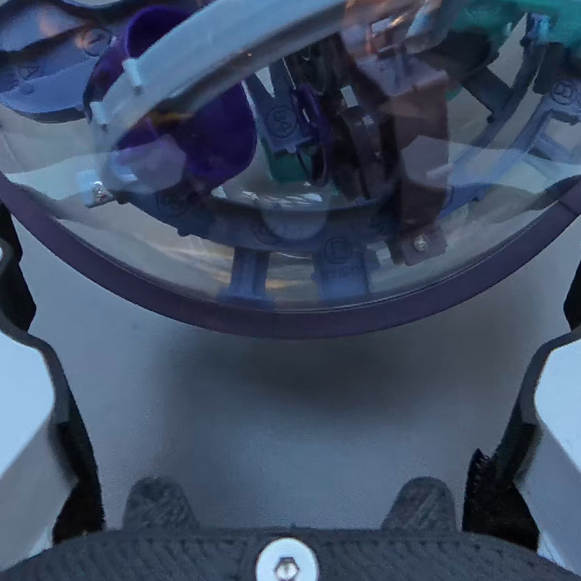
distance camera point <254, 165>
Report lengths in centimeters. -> It's 8.6 cm away.
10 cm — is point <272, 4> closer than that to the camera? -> Yes.
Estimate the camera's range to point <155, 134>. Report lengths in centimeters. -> The camera is 7.9 cm from point <155, 134>.
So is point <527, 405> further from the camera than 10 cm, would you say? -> No.
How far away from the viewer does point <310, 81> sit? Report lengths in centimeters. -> Approximately 7.5 cm.
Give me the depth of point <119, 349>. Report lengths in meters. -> Around 0.183 m.
